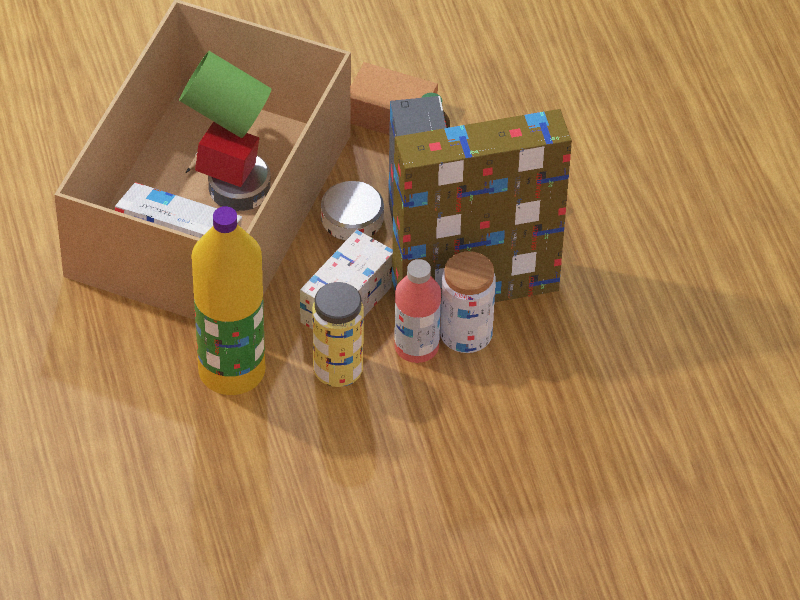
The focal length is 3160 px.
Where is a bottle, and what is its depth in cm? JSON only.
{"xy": [417, 314], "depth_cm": 407.5}
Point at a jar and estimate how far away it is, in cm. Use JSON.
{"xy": [338, 334], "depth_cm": 403.5}
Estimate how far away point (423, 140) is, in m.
3.991
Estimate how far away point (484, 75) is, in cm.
447.5
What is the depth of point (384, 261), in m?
4.170
